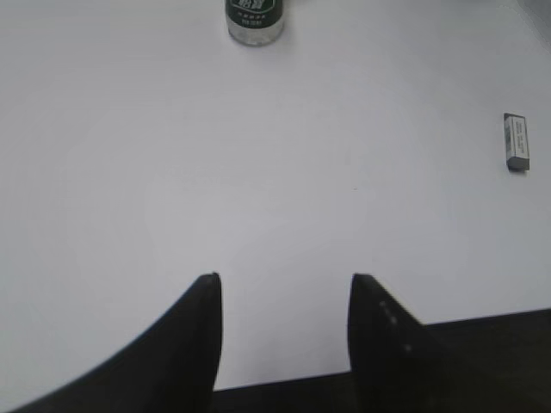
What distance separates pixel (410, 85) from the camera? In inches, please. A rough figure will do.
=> Estimated at 16 inches.
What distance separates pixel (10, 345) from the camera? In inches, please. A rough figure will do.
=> Estimated at 12 inches.
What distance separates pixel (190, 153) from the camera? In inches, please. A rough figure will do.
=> Estimated at 15 inches.
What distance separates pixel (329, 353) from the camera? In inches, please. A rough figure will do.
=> Estimated at 12 inches.
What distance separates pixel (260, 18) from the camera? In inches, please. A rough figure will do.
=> Estimated at 16 inches.
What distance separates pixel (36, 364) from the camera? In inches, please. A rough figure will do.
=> Estimated at 12 inches.
